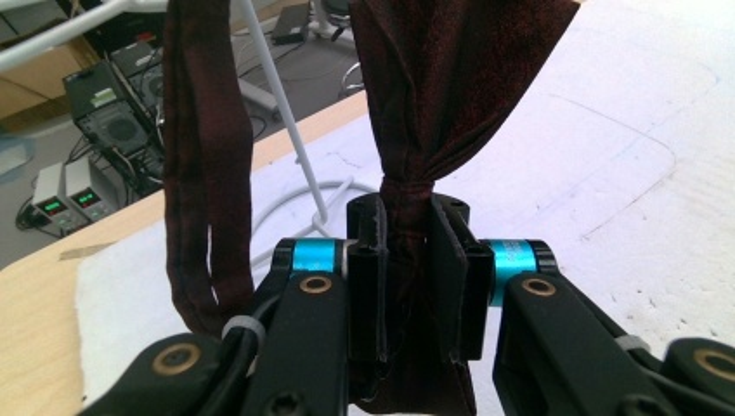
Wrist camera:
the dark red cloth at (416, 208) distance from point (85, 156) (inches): 65.6
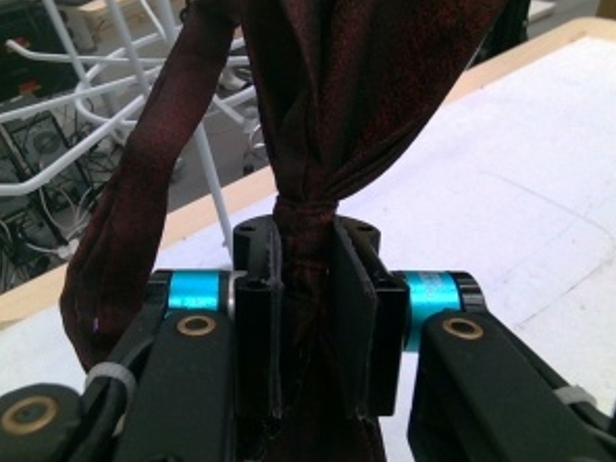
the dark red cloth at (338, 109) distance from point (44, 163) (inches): 64.2
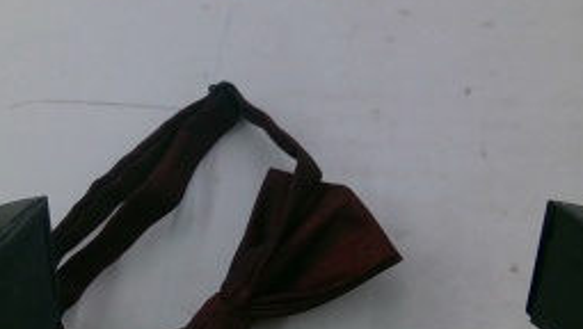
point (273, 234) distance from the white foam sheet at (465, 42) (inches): 4.5
